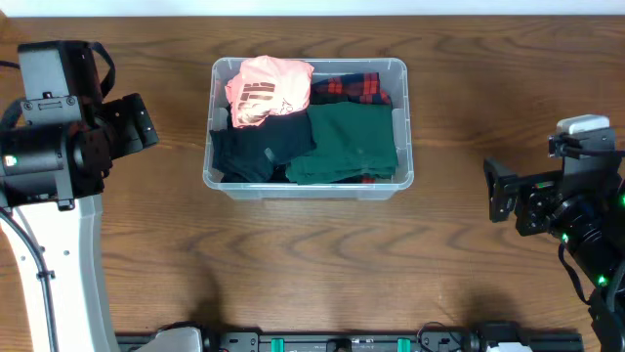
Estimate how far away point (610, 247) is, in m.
0.403
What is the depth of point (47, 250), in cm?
35.5
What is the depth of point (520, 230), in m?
0.497
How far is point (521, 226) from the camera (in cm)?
49.3
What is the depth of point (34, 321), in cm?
36.0
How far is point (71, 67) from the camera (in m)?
0.409
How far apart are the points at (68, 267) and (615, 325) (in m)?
0.438
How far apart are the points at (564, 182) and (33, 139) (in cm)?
50.2
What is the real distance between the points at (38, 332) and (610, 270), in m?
0.489
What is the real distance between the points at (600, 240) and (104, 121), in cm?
50.8
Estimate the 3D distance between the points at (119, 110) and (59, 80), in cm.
13.6
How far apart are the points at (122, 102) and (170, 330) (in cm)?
35.8
